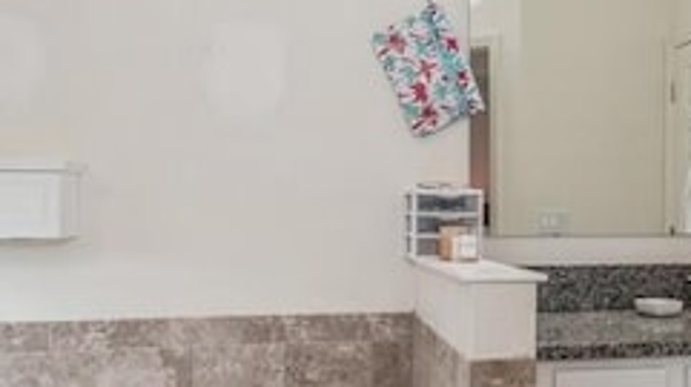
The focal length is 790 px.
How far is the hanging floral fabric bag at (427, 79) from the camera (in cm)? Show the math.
Endpoints: (402, 18), (454, 124)
Physical span ~ 30.4 cm
Span in pixels = sqrt((454 - 402)**2 + (124 - 18)**2) = 118 px
Distance from the camera = focal length * physical span / span in pixels = 790 * 30.4 / 118 = 203.5 cm
